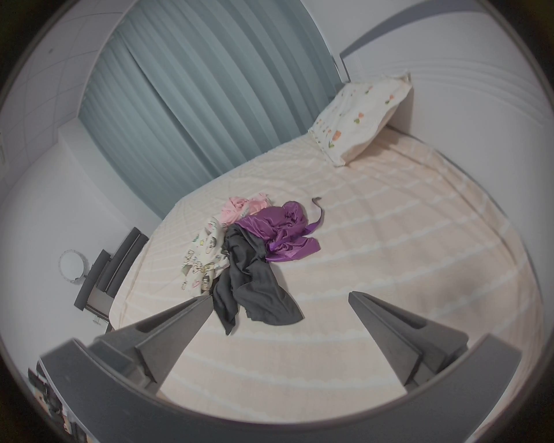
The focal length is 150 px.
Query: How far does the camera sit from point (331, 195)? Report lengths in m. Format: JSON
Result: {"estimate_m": 0.427}
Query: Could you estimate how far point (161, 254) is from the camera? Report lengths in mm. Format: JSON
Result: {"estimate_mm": 788}
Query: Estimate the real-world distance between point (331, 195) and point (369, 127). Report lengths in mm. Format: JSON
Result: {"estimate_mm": 275}
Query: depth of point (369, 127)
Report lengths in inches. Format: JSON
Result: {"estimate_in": 15.4}
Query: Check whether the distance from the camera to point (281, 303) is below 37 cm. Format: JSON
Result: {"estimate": true}
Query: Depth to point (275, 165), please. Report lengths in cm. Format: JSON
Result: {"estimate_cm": 80.9}
